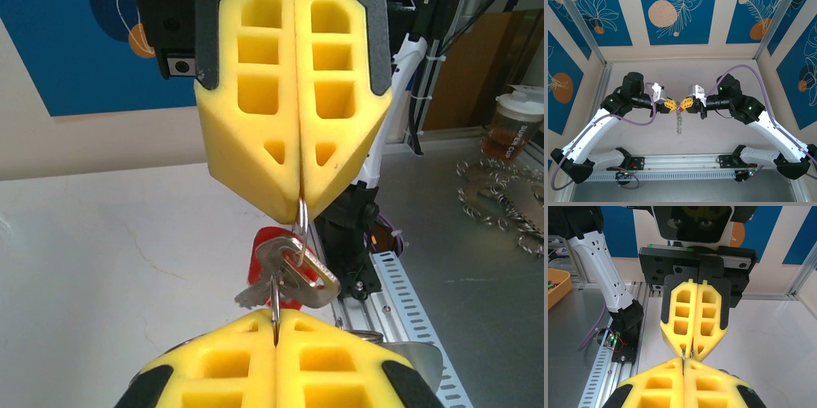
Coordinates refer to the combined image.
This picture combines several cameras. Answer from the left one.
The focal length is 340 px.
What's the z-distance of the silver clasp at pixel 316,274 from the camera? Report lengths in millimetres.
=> about 90 millimeters
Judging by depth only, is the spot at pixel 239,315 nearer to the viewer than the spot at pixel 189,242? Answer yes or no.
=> yes
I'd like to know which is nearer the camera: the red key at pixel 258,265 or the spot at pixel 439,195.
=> the red key at pixel 258,265
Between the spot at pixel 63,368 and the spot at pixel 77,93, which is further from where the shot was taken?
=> the spot at pixel 77,93
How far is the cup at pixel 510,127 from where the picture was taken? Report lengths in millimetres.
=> about 688 millimeters
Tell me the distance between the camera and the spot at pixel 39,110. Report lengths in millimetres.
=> about 671 millimeters
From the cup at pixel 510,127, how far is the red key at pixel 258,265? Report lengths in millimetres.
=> about 791 millimeters
